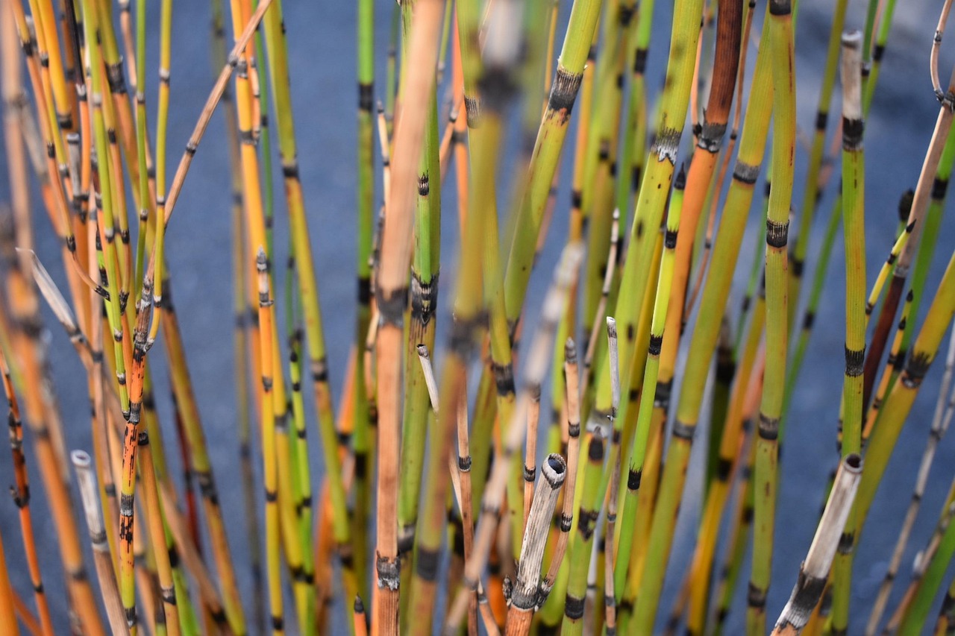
Prompt: From where the camera is, is point (x=781, y=162) the more distant one compared to the bamboo-like segment at (x=710, y=313)? Answer yes or no.
Response: no

Prompt: How far into the scene is the vertical ridged stem at (x=648, y=407), counting from the camera? (in cm)
Response: ~42.0 cm

Prompt: How far does the bamboo-like segment at (x=710, y=313) sit from the vertical ridged stem at (x=648, y=407)? (in cm)
Response: ~4.6 cm

Prompt: I'm wondering how far point (x=685, y=16) is from the thin reed stalk at (x=851, y=303). (in cm)
Response: ~10.5 cm

Prompt: How far off is point (x=781, y=162) from point (x=777, y=251)? (in cm)
Response: ~3.3 cm

Prompt: Would you say the thin reed stalk at (x=851, y=303) sits under 80 cm away from the camera? Answer yes or no.
Response: yes

Prompt: Is point (x=685, y=16) less than 30 cm out from the lens? Answer yes or no.
Response: no

Prompt: What distance is point (x=777, y=251) from the camera at? (in cm)
Response: ~40.4 cm

